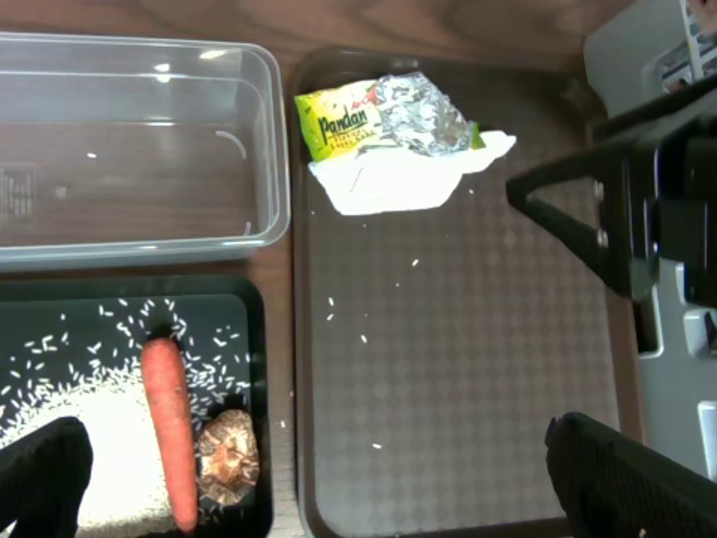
Estimate how far point (x=393, y=493) lies from point (x=554, y=180) in the physical scene. (in inches) Answer: 10.7 inches.
what is distance of point (x=554, y=180) to the camera
(in inches) Answer: 8.3 inches.
How far is point (x=590, y=129) from me, looking through this camera? (in inches) Answer: 18.9 inches.
Let me check the distance from point (x=646, y=39) to point (x=669, y=26). (in inches) Answer: 0.9 inches.
